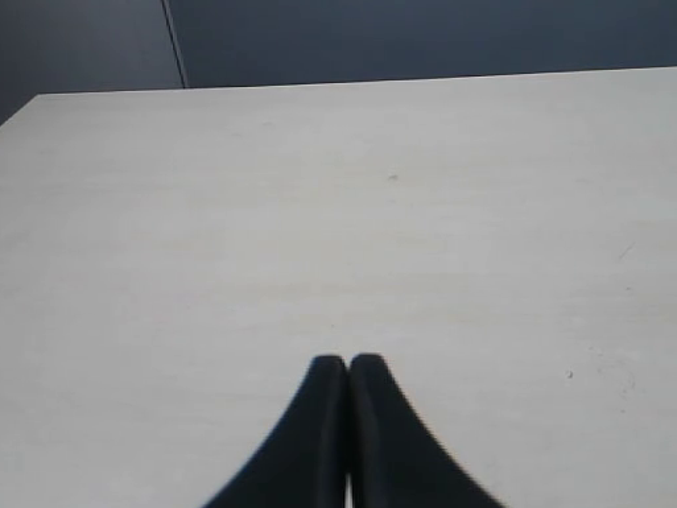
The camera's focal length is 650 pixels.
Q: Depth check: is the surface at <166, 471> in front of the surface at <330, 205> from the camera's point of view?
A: yes
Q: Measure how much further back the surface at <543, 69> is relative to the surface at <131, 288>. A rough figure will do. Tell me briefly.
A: 0.46 meters.
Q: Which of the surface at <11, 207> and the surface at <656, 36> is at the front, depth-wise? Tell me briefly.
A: Closer: the surface at <11, 207>
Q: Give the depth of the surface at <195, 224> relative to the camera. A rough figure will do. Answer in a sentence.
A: Its depth is about 0.50 meters.
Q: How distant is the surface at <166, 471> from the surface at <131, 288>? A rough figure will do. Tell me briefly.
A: Straight line: 0.16 meters.
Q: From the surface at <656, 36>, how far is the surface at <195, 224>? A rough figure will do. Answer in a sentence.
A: I'd say 0.70 meters.
